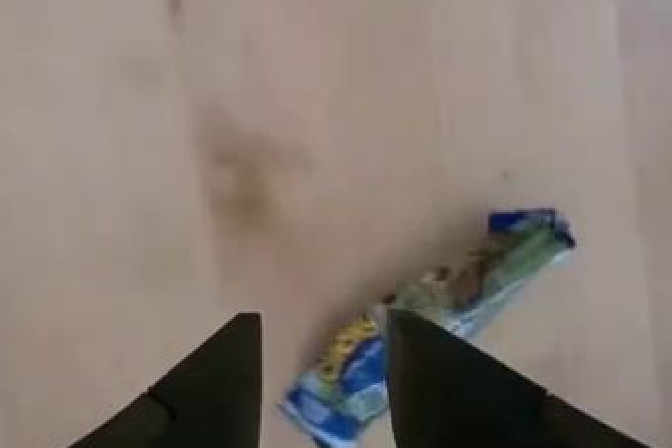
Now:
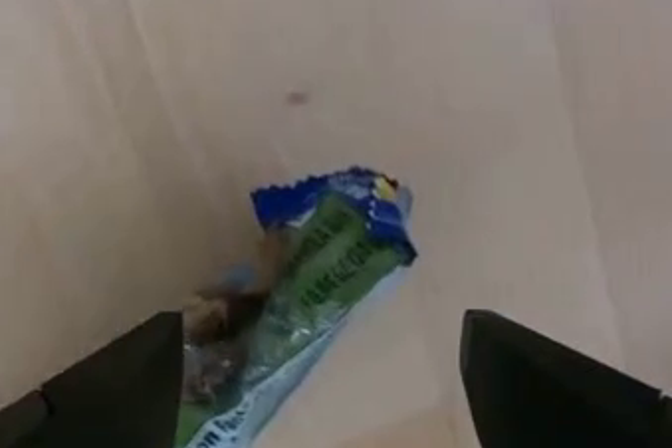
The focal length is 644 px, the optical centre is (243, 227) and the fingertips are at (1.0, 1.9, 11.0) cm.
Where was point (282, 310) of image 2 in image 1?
[495, 274]
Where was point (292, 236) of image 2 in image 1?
[506, 238]
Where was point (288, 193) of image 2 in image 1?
[507, 215]
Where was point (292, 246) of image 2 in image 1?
[506, 242]
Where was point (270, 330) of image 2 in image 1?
[491, 282]
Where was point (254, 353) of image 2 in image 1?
[478, 293]
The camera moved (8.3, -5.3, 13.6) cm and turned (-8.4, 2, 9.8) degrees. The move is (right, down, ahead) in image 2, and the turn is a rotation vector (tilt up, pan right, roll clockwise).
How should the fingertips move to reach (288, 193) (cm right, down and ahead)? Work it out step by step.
Same point in image 1: (507, 215)
Lens distortion: small
With the camera's turn undone = (507, 215) rotated by (8.4, -2, -9.8) degrees = (472, 77)
Disparity in x = 472 - 288 = 184 px
Pixels from centre = 472 - 243 = 229 px
Depth = (focal length * move right - pixels from centre * move ahead) / disparity = (644 * 8.3 - 229 * 13.6) / 184 = (5345.2 - 3114.4) / 184 = 2230.8 / 184 = 12.1 cm
Right of the camera = (x - centre x) * depth / focal length = (288 - 243) * 12.1 / 644 = 0.8 cm
Down from the camera = (y - centre y) * depth / focal length = (193 - 227) * 12.1 / 644 = -0.6 cm
Offset = (right, down, depth) - fingertips = (0.8, -0.6, 12.1) - (1.0, 1.9, 11.0) = (-0.2, -2.5, 1.1) cm
Between the fingers? no
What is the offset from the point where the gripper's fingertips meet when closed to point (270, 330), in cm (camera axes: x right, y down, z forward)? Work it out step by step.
Same point in image 1: (491, 282)
Lens distortion: small
With the camera's turn undone = (491, 282) rotated by (8.4, -2, -9.8) degrees = (464, 147)
Disparity in x = 464 - 270 = 194 px
Pixels from centre = 464 - 243 = 221 px
Depth = (focal length * move right - pixels from centre * move ahead) / disparity = (644 * 8.3 - 221 * 13.6) / 194 = (5345.2 - 3005.6) / 194 = 2339.6 / 194 = 12.1 cm
Right of the camera = (x - centre x) * depth / focal length = (270 - 243) * 12.1 / 644 = 0.5 cm
Down from the camera = (y - centre y) * depth / focal length = (330 - 227) * 12.1 / 644 = 1.9 cm
Offset = (right, down, depth) - fingertips = (0.5, 1.9, 12.1) - (1.0, 1.9, 11.0) = (-0.5, 0.0, 1.1) cm
Between the fingers? maybe
